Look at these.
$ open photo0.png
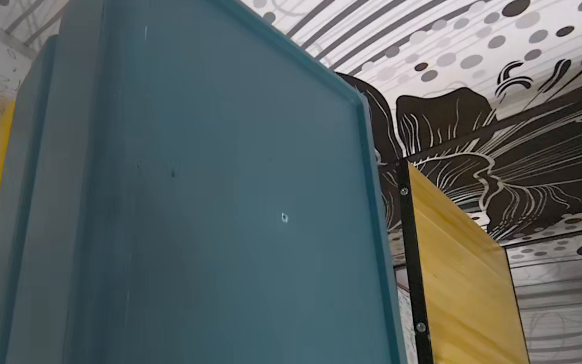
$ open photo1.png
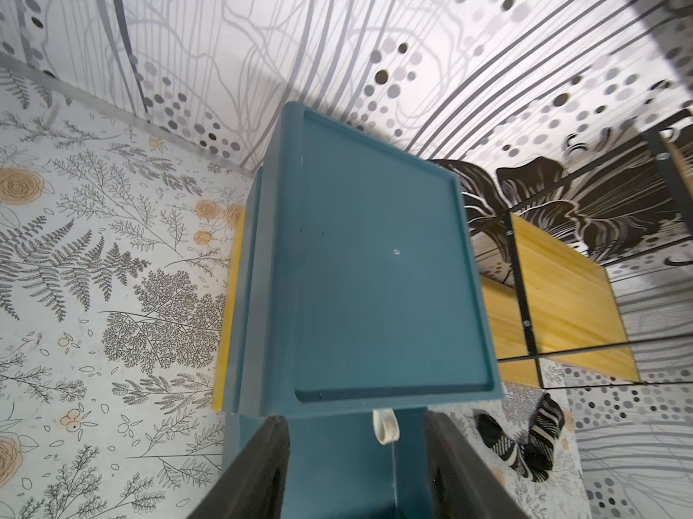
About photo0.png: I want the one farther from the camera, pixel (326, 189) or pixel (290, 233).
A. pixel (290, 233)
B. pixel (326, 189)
B.
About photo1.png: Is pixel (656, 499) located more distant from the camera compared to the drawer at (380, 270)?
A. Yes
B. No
A.
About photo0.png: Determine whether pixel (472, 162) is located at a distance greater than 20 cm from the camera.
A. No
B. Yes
B.
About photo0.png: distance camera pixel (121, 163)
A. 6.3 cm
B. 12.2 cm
B.
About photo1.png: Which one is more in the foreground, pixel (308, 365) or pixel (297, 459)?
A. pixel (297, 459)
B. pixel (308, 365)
B.
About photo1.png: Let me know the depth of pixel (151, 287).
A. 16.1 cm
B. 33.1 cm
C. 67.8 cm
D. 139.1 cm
B.
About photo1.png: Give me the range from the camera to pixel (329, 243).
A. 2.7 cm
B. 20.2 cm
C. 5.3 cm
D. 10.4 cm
B.
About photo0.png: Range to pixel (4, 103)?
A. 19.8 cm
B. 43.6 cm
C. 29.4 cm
C.
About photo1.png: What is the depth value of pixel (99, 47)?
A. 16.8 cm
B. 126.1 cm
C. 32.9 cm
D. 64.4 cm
C.
